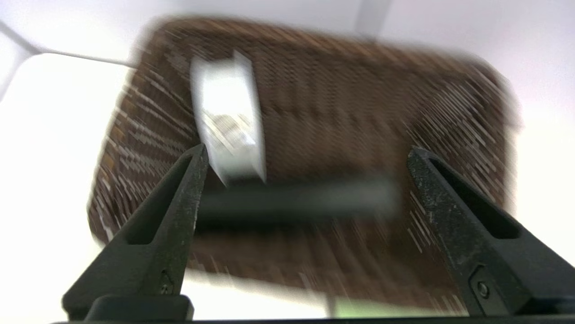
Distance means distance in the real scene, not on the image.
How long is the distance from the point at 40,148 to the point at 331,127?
1.114 ft

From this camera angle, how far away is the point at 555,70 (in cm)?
23.7

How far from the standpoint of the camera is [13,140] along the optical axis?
0.339 meters

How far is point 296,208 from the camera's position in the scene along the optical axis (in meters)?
0.248

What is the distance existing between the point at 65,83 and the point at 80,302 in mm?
403

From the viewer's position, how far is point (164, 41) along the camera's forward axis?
0.823ft

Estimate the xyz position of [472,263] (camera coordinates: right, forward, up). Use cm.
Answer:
(5.5, 8.5, -2.9)

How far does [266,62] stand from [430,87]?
0.150 metres

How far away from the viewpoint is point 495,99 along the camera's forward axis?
0.223 meters

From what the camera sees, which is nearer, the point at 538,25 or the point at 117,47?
the point at 538,25

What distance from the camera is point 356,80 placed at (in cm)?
26.9

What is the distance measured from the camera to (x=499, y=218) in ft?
0.280

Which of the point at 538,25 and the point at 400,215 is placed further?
the point at 400,215

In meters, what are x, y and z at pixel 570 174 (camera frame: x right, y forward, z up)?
(0.308, 0.312, -0.011)

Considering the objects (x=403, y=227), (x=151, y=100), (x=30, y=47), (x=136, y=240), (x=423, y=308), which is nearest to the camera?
(x=136, y=240)

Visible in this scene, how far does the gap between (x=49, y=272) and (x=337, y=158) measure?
0.320 m

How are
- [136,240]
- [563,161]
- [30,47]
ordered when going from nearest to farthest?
[136,240]
[563,161]
[30,47]

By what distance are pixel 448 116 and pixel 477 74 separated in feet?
0.140

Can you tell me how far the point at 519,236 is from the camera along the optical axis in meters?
0.079

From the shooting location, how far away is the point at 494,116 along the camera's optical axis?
0.721 ft

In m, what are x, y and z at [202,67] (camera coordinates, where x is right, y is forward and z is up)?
(-0.084, 0.286, 0.096)

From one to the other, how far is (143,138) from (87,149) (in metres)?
0.141

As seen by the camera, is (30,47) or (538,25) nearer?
(538,25)
